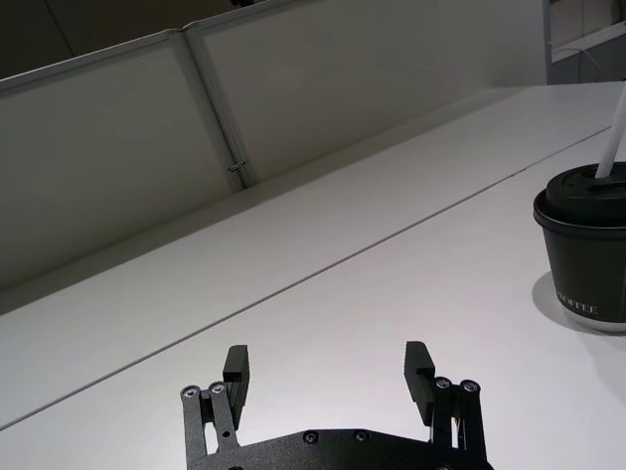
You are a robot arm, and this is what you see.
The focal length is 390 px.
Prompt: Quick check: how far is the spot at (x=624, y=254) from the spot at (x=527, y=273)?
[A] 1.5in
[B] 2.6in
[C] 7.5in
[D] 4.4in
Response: D

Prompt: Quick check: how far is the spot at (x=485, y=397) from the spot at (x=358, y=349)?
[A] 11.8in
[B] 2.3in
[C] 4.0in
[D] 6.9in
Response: C

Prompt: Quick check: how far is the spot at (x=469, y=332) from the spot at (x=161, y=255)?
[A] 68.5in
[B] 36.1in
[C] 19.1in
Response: C

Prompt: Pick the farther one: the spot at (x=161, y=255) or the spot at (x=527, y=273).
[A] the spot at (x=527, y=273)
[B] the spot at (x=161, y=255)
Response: B

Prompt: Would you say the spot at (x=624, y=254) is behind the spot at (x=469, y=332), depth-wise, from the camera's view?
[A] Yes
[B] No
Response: B

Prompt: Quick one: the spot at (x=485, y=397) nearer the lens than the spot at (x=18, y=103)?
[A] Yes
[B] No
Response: A

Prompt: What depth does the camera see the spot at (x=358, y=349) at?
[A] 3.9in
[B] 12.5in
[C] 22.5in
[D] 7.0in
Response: B

